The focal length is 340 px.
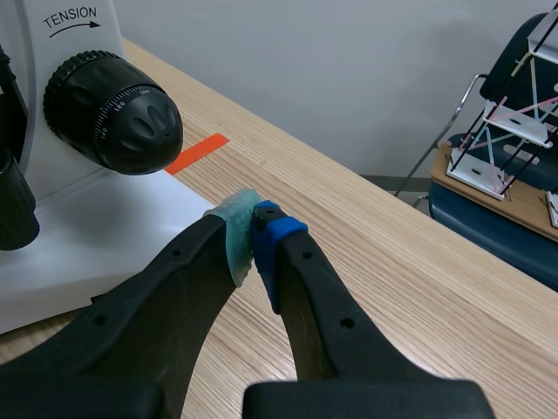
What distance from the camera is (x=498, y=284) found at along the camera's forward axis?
1.058 ft

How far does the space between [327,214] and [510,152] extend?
94.4 centimetres

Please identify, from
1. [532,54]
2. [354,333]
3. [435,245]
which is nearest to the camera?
[354,333]

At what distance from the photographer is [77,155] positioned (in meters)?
0.203

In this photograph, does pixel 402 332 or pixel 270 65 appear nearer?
pixel 402 332

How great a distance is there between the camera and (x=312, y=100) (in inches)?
42.54

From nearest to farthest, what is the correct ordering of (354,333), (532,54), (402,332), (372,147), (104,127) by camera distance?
1. (354,333)
2. (104,127)
3. (402,332)
4. (532,54)
5. (372,147)

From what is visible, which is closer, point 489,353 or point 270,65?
point 489,353

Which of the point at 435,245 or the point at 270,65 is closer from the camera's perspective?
the point at 435,245

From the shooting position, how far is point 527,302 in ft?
1.029

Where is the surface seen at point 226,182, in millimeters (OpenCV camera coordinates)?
(-59, -25, 346)

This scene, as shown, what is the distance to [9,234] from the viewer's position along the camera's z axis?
0.154 m

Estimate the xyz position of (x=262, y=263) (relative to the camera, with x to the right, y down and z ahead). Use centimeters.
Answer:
(-0.7, 1.9, 11.6)

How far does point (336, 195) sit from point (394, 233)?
0.236ft

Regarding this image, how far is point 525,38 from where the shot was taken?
33.85 inches

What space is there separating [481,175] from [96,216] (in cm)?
102.8

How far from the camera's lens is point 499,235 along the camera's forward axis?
904 millimetres

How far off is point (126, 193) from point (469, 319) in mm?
291

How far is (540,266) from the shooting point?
0.854 meters

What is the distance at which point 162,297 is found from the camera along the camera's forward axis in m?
0.076

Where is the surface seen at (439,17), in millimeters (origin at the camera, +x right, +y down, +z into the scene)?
(433, -532, 940)

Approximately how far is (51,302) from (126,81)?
0.139 metres

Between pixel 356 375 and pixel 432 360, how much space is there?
0.799ft
